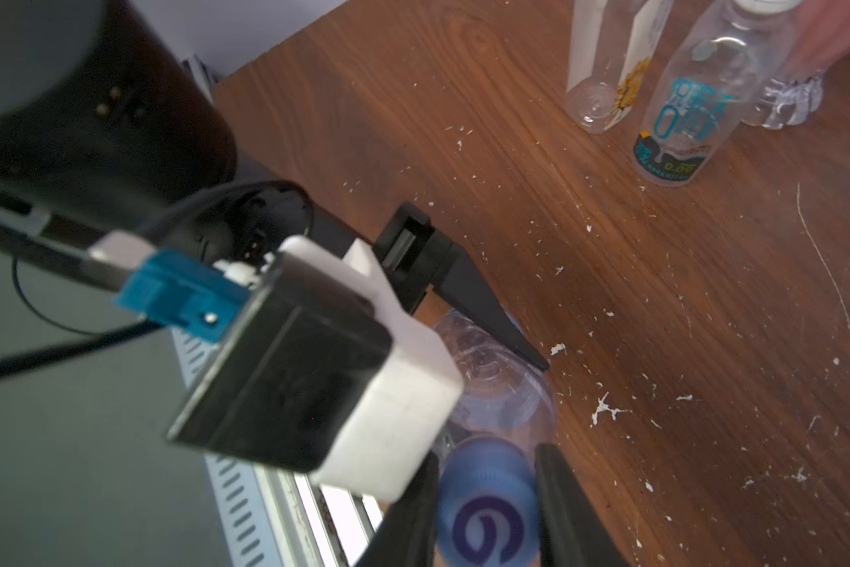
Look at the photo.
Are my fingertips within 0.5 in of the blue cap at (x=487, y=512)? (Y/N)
N
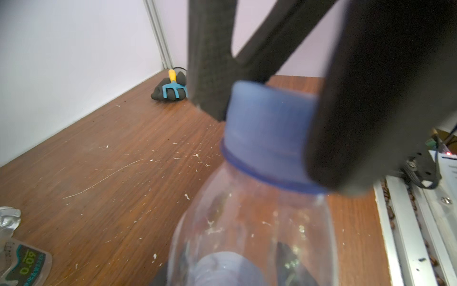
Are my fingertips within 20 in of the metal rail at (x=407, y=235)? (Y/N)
Y
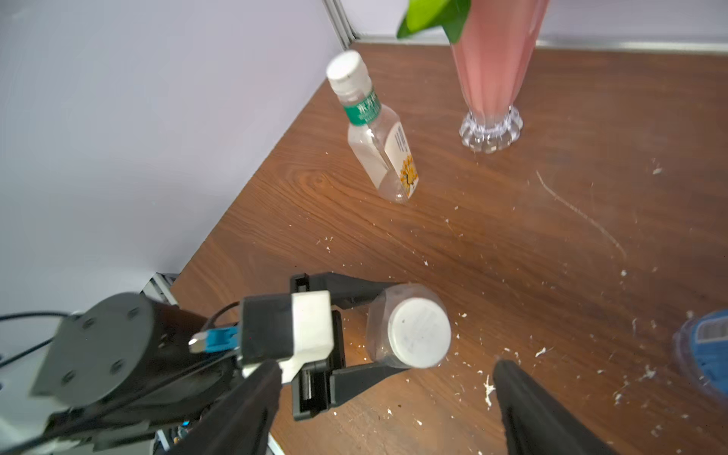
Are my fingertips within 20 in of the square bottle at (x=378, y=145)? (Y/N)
Y
